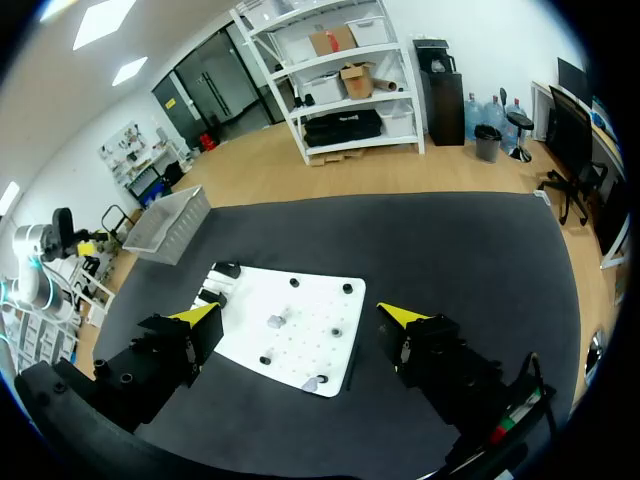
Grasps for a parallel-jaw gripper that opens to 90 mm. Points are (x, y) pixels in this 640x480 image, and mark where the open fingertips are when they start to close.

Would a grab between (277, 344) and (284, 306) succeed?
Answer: Yes

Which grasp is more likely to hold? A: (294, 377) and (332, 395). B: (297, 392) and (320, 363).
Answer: A

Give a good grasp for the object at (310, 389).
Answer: [[301, 378], [327, 392]]

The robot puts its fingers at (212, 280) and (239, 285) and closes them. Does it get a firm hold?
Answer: No

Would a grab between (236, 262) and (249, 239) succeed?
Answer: No

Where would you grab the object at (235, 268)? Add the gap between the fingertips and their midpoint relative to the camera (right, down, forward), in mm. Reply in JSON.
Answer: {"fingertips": [[221, 287], [241, 257]], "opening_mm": 69, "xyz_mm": [-137, 71, 366]}

